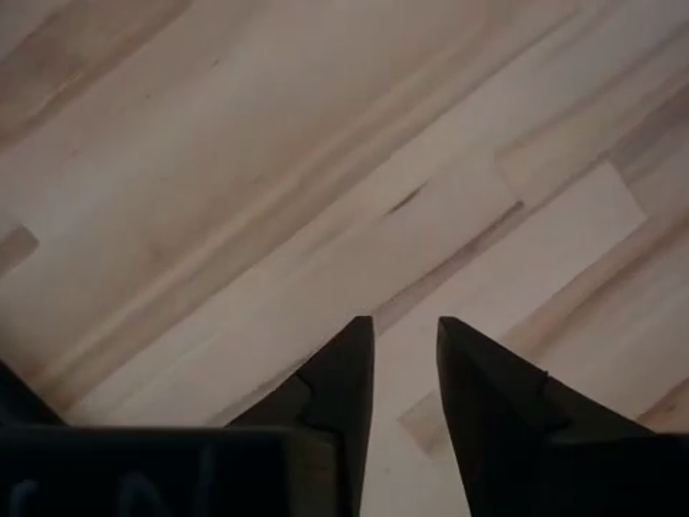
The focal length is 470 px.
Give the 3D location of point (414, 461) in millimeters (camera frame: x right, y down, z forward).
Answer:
(39, 114, 258)

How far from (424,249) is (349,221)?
1.64 inches

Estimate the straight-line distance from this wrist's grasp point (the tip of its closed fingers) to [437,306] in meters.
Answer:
0.142

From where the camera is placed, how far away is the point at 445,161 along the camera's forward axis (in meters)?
0.237

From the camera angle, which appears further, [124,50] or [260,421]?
[124,50]

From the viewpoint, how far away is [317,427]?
0.059 metres

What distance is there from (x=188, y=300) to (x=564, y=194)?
0.205 meters

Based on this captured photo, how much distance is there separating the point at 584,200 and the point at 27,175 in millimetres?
281

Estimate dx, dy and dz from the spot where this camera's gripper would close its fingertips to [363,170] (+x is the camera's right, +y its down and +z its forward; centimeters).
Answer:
(-0.6, -6.5, 12.7)

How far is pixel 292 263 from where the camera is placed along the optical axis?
9.45 inches

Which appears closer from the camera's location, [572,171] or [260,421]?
[260,421]

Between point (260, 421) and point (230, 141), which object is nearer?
point (260, 421)

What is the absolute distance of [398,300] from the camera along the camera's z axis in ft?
0.805

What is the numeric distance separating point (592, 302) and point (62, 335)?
280 mm

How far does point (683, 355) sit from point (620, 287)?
0.060 metres

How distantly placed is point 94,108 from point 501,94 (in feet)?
0.654

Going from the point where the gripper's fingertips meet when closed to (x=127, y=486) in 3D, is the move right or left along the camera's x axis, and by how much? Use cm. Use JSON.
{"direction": "left", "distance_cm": 3.3}

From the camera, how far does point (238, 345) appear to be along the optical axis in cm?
24.4

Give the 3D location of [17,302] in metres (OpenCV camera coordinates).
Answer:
(-0.160, 0.022, 0.235)

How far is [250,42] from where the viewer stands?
225 millimetres

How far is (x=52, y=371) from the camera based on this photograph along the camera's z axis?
24.0 cm

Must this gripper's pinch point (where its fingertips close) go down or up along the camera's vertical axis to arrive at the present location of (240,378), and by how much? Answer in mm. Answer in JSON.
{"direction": "down", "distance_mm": 43}

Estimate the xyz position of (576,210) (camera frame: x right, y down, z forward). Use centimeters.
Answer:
(12.6, -2.6, 24.4)

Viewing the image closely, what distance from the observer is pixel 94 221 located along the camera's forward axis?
232mm

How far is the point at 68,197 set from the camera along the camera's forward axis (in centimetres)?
23.0
